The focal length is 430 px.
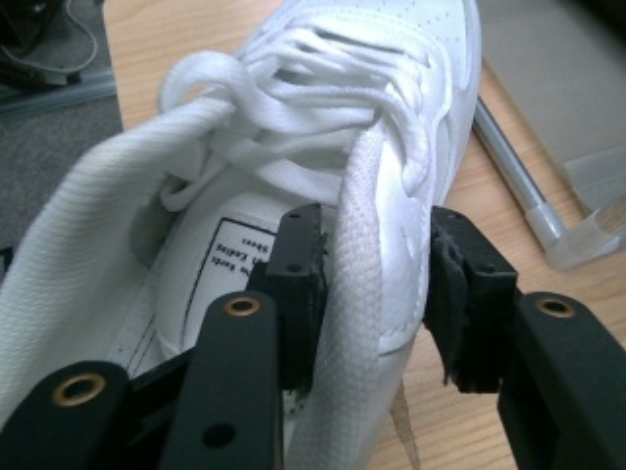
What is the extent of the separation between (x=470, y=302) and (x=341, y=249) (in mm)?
26

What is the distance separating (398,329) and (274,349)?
2.8 cm

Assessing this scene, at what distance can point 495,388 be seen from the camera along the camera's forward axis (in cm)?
7.9

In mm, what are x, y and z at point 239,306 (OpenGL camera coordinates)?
(-12, -12, -73)

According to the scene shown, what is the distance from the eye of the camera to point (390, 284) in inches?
3.18

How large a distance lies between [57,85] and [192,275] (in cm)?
121.4

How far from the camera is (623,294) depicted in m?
0.169

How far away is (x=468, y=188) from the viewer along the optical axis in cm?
19.0

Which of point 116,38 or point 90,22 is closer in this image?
point 116,38

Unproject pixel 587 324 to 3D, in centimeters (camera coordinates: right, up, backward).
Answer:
(4.4, -1.4, -6.6)

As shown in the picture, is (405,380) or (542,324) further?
(405,380)

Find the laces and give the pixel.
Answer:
(304, 116)

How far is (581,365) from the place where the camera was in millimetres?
57

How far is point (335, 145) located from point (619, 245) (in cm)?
14.5

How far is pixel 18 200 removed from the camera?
94.9 cm

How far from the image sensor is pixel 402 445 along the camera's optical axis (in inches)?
5.68

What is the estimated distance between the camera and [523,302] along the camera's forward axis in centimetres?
7.2

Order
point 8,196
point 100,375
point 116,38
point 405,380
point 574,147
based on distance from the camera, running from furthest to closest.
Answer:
point 8,196, point 116,38, point 574,147, point 405,380, point 100,375
